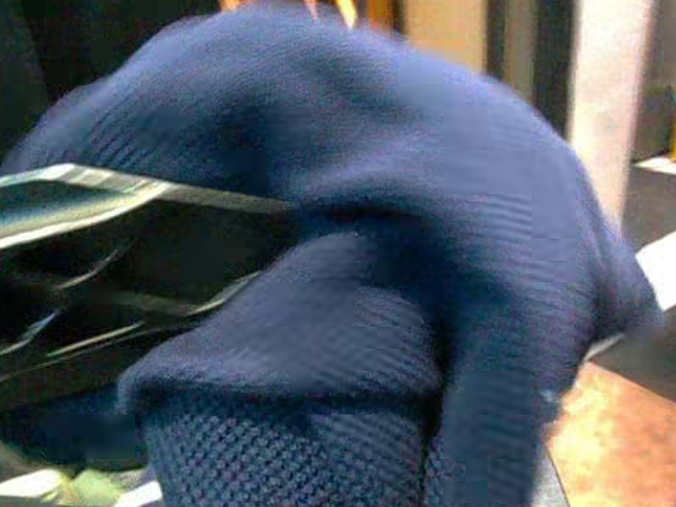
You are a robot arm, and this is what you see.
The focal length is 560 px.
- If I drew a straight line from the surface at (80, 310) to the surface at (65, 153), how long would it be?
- 1.8 cm
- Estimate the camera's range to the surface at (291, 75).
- 6.5 cm, roughly.
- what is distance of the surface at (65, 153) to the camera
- Looks like 6.3 cm.
